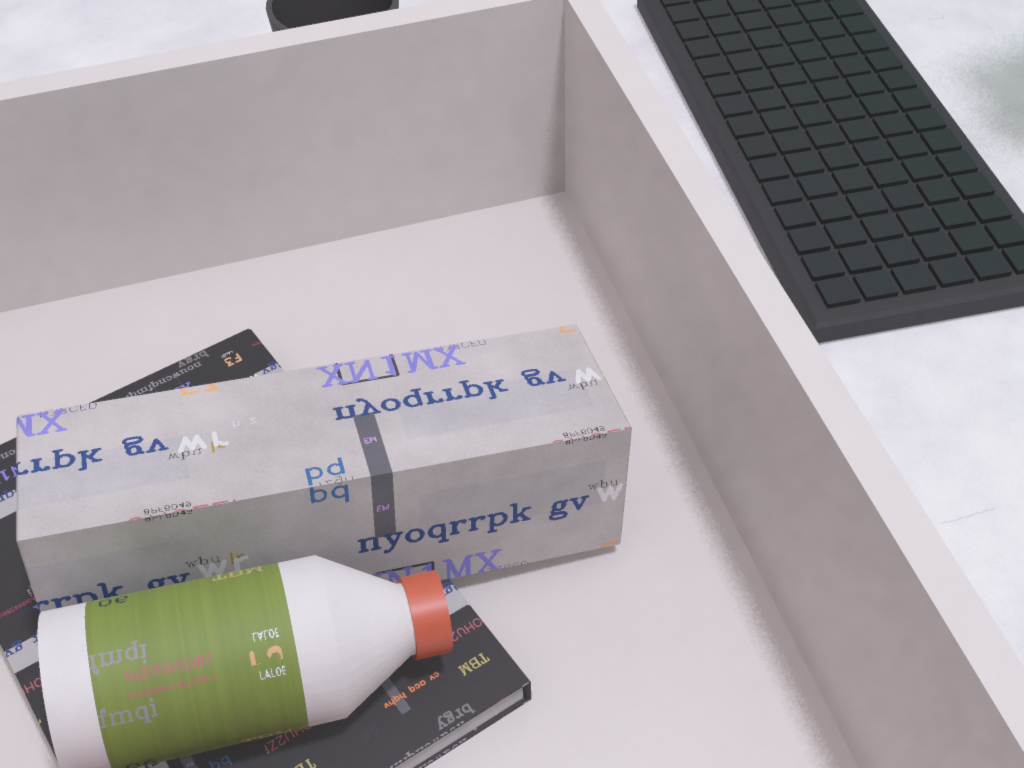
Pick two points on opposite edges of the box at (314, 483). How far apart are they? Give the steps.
Real size ≈ 22.0 cm
Edges: (17, 532), (631, 432)
Size in pixels = sqrt((631 - 17)^2 + (532 - 432)^2) = 622 px
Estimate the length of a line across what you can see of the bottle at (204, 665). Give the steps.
Real size ≈ 13.5 cm
Edges: (44, 698), (448, 615)
Size in pixels = sqrt((448 - 44)^2 + (698 - 615)^2) = 412 px
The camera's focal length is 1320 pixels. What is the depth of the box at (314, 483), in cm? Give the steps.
Distance = focal length * real size / size in pixels = 1320 * 22.0 / 622 = 46.7 cm
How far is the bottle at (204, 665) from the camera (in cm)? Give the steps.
Distance = focal length * real size / size in pixels = 1320 * 13.5 / 412 = 43.3 cm
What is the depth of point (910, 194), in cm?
66.9
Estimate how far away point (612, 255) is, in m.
0.639
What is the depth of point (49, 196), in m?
0.613
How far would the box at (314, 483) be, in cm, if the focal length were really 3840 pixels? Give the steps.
Distance = focal length * real size / size in pixels = 3840 * 22.0 / 622 = 135.8 cm
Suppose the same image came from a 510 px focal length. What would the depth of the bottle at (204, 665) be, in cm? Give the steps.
Distance = focal length * real size / size in pixels = 510 * 13.5 / 412 = 16.7 cm
